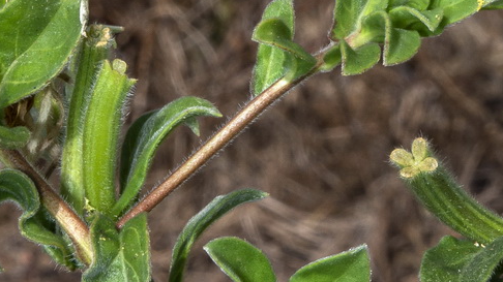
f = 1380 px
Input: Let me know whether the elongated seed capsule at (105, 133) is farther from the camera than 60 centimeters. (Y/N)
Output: N
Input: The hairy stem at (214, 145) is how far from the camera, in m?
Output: 0.25 meters
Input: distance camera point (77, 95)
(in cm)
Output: 25 centimeters
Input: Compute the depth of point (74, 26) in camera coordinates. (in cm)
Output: 24 centimeters
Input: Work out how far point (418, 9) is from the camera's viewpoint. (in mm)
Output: 256 millimeters
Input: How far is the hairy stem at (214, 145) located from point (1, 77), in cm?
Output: 4 centimeters
